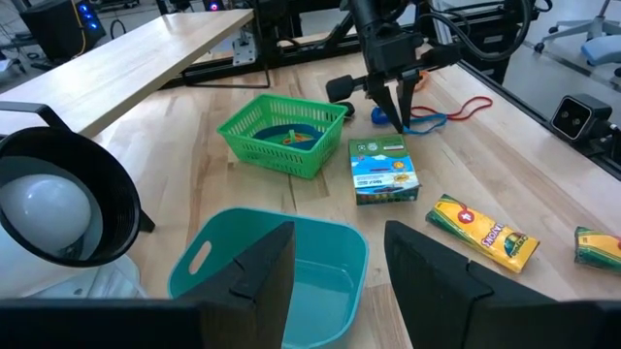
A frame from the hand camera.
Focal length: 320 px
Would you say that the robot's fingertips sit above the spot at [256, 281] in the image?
Yes.
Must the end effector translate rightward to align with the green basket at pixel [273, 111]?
No.
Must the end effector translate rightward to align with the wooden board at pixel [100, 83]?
No.
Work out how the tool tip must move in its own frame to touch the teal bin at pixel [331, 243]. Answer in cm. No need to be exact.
Right: 1 centimeter, then down: 10 centimeters, then forward: 15 centimeters.
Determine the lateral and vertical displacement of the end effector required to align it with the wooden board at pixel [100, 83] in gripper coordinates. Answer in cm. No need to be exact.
Left: 27 centimeters, then up: 3 centimeters.
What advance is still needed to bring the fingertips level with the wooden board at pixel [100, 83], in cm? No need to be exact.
29 centimeters.
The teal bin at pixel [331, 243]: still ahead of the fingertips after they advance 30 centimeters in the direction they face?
No.
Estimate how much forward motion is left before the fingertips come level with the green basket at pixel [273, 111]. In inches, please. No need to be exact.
Approx. 16 inches.
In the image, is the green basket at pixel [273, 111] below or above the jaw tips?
In the image, the green basket at pixel [273, 111] is above the jaw tips.
